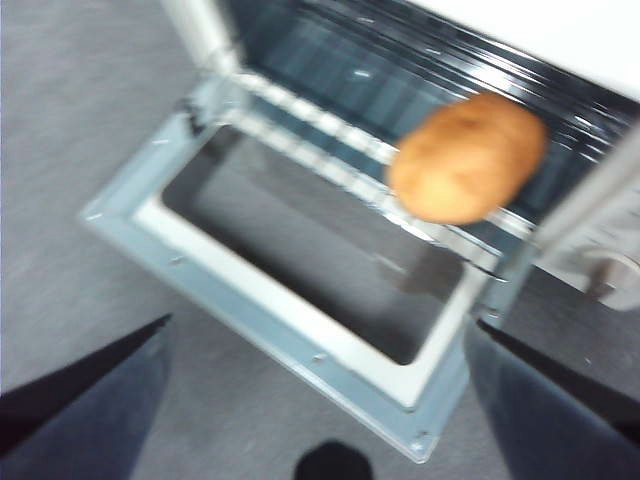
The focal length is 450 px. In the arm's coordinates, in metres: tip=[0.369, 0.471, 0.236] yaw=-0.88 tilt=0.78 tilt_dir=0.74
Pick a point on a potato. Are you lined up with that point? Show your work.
Potato: pixel (465, 162)
Spot straight below the gripper: (335, 381)
Error right in the image ≈ 0.073 m
Error up in the image ≈ 0.110 m
Image right, in the arm's axes = (cos(yaw), sin(yaw)) = (cos(-0.88), sin(-0.88)) = (0.637, -0.771)
Image up, in the arm's axes = (-sin(yaw), cos(yaw)) = (0.771, 0.637)
Move = error right × image right + error up × image up = 0.073 × (0.637, -0.771) + 0.110 × (0.771, 0.637) = (0.131, 0.014) m
New position = tip + move = (0.369, 0.471) + (0.131, 0.014) = (0.500, 0.485) m
Length of the move = √(0.131² + 0.014²) = 0.132 m
Lined up (within 0.02 m)? 0.132 ≥ 0.02, so no
